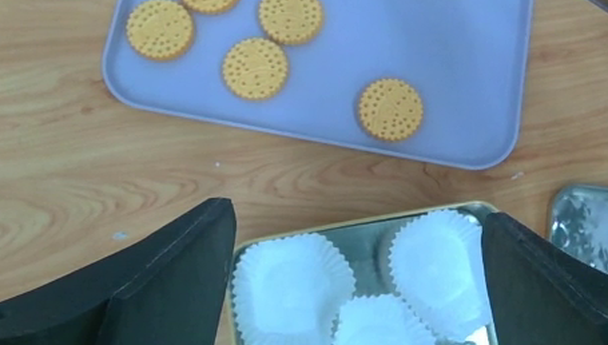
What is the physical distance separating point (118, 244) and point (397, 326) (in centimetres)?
20.0

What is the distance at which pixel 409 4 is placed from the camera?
1.444 feet

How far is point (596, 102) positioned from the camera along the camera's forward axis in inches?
17.00

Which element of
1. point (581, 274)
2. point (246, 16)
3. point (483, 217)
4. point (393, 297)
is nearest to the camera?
point (581, 274)

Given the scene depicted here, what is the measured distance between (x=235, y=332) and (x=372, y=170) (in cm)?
14.6

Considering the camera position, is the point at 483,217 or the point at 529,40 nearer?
the point at 483,217

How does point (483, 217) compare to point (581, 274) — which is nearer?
point (581, 274)

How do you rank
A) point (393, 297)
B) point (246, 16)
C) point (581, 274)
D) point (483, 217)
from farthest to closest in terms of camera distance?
1. point (246, 16)
2. point (483, 217)
3. point (393, 297)
4. point (581, 274)

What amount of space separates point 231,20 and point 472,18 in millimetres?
186

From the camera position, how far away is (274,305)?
40.0cm

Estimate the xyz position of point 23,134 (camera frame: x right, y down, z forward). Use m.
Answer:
(-0.198, -0.028, 0.428)

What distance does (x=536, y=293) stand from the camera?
0.101m

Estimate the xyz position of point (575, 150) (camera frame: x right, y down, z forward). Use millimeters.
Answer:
(209, -17, 426)

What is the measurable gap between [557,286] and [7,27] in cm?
45.3

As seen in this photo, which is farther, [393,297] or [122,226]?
[122,226]

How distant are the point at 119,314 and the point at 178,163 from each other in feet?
1.139

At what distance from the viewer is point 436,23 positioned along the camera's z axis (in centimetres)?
43.8

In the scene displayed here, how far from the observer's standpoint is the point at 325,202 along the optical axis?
1.380ft

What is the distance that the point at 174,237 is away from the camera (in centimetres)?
11.8

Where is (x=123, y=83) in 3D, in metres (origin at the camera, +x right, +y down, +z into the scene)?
(-0.130, -0.065, 0.431)

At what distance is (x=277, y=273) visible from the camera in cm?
39.6

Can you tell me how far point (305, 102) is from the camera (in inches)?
16.87

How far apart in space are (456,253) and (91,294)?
13.08 inches
